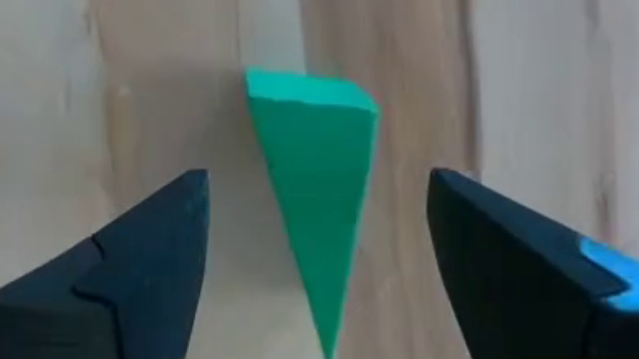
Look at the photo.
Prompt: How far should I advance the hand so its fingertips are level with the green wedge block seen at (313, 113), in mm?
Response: 8 mm

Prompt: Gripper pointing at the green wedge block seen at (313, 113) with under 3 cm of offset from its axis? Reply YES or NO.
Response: YES

